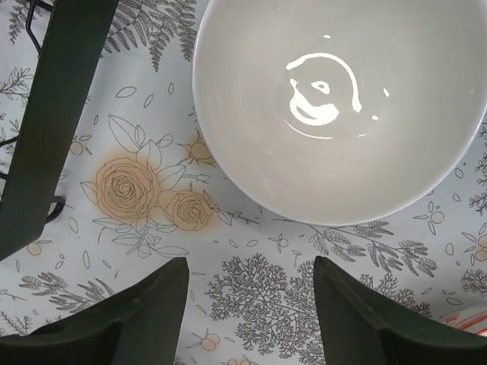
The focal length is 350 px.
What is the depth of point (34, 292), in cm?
24.1
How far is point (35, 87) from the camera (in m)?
0.136
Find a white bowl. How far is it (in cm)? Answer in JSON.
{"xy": [339, 107], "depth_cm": 20.0}
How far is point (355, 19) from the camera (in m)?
0.185
